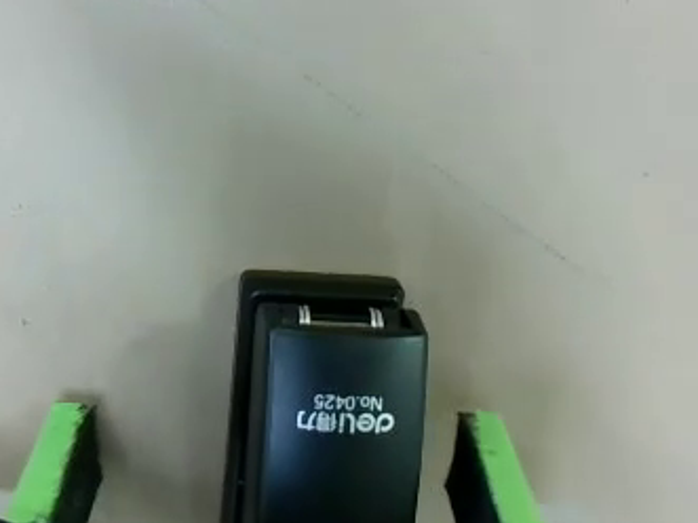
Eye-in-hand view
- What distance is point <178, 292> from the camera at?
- about 15.5 centimeters
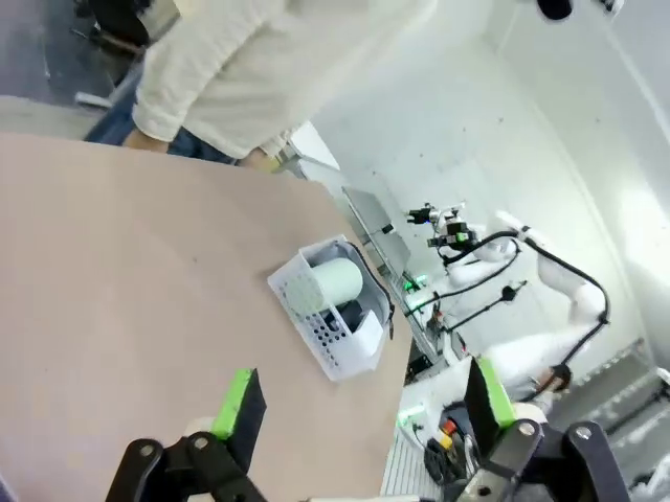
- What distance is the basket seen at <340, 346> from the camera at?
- about 55.6 centimeters
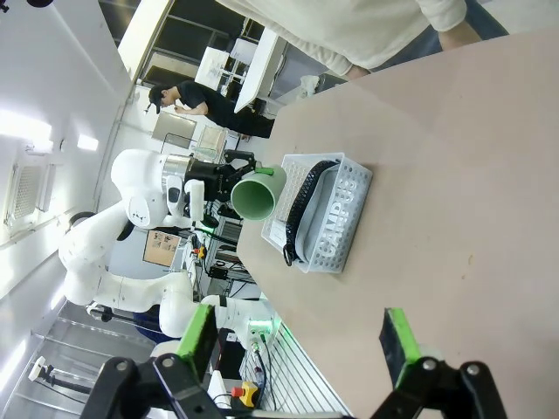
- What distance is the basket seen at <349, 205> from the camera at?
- about 54.4 centimeters
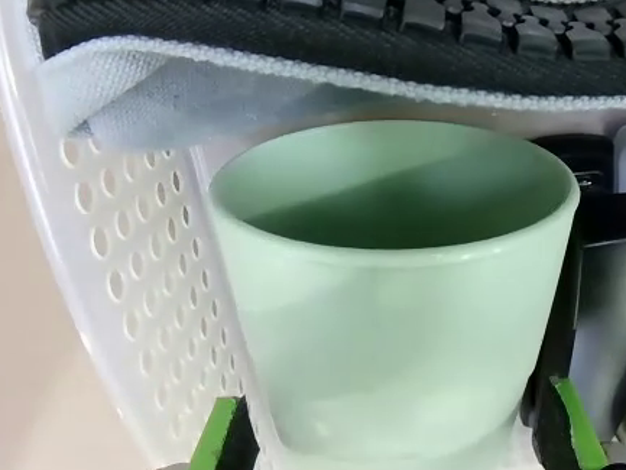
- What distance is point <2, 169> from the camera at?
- about 19.3 centimeters
